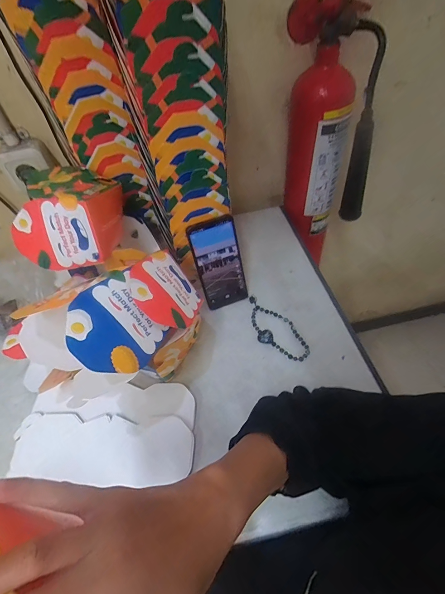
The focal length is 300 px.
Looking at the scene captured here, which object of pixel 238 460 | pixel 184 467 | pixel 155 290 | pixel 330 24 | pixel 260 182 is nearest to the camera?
pixel 238 460

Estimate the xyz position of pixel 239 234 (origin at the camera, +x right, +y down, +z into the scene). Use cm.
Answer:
(3.9, -14.0, 67.7)

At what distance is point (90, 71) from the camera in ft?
1.259

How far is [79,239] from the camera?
0.406m

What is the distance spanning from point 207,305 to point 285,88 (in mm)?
445

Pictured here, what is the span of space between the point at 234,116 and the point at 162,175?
35.0 centimetres

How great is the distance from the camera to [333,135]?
0.567 meters

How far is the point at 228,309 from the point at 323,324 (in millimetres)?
170

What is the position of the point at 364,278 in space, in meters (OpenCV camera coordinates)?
(0.567, -0.073, 1.204)

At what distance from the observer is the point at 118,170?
0.490 m

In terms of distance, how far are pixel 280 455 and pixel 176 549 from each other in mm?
140

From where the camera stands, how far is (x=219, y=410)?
1.458 feet

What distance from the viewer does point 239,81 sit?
0.603 m

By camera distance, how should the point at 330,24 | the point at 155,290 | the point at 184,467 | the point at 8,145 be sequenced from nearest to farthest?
the point at 155,290 → the point at 184,467 → the point at 330,24 → the point at 8,145

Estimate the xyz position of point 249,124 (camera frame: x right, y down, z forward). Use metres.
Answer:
(0.058, -0.374, 0.655)

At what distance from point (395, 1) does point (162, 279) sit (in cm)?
68.9

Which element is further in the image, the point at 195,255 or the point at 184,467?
the point at 195,255

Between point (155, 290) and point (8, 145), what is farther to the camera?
point (8, 145)

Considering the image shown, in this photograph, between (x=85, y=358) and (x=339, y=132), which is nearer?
(x=85, y=358)

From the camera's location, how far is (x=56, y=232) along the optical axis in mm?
401

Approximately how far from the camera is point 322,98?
53.4cm

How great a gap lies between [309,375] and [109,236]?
0.369 m

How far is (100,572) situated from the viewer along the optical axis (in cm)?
13.7
